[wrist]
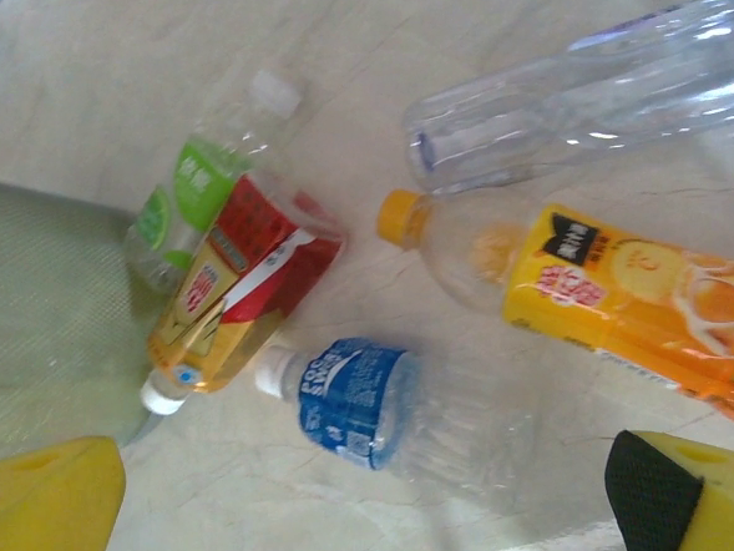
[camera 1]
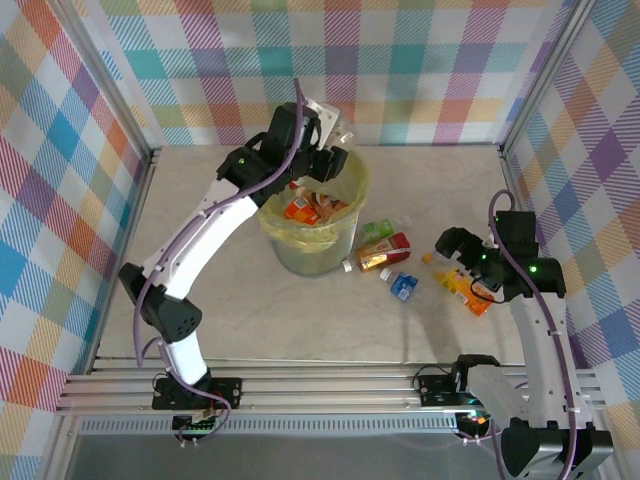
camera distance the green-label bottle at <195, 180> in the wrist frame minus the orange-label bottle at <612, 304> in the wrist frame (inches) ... 4.1
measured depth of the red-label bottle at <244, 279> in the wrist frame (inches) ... 11.0
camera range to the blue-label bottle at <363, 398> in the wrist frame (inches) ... 9.8
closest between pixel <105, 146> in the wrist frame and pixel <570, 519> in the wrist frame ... pixel <570, 519> in the wrist frame
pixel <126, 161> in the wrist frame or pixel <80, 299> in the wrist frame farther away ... pixel <126, 161> in the wrist frame
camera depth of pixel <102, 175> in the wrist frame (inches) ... 17.0
